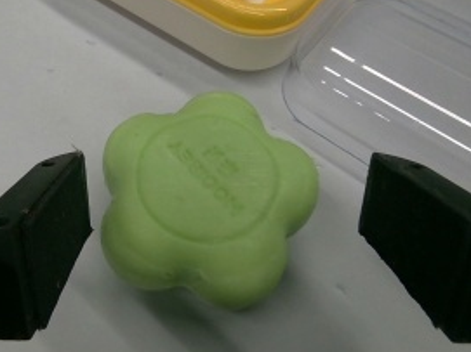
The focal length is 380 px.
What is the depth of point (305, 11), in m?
0.138
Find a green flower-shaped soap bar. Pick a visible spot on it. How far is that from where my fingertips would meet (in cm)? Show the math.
Where the fingertips would meet: at (222, 183), depth ≈ 11.2 cm
Green flower-shaped soap bar: at (207, 195), depth ≈ 10.0 cm
Ahead = object depth − fingertip depth = 10.0 − 11.2 = -1.2 cm
Right of the fingertips ≈ -0.5 cm
Down from the fingertips ≈ 0.2 cm
Distance = √(ahead² + right² + down²) = √((-1.2)² + (-0.5)² + 0.2²) = 1.3 cm
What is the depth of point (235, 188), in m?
0.101
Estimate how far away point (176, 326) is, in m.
0.117
